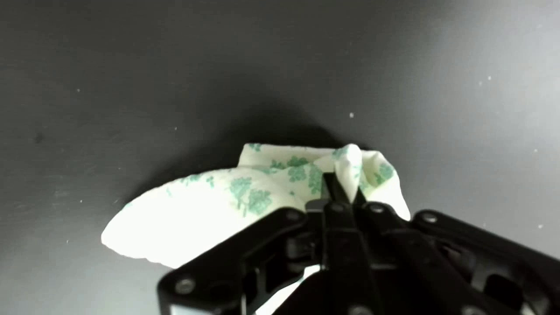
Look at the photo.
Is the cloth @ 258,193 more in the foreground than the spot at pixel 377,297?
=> No.
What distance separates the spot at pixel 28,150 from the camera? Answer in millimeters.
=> 231mm.
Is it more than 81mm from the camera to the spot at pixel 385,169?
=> Yes.
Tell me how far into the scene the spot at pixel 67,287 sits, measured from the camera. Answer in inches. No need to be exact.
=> 11in.
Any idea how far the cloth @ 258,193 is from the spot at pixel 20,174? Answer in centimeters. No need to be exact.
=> 19cm.
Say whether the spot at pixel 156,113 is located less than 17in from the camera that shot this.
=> Yes.
